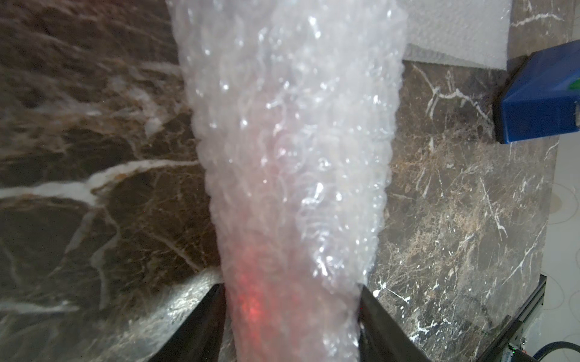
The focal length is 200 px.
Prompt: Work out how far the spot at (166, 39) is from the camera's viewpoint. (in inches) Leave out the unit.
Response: 3.6

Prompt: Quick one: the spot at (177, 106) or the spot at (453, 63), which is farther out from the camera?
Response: spot at (453, 63)

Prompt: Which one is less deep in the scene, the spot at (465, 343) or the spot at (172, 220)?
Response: spot at (172, 220)

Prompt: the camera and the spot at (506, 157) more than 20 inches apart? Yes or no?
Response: no

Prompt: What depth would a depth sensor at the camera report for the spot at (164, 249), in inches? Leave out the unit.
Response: 3.9

